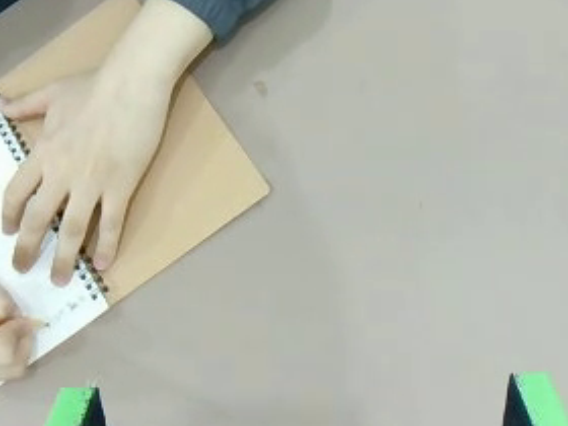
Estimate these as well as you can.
the point at (552,327) z distance from camera (inches): 17.7
the point at (98,285) z distance from camera (inches): 19.9
the point at (368,147) z distance from camera (inches): 19.4
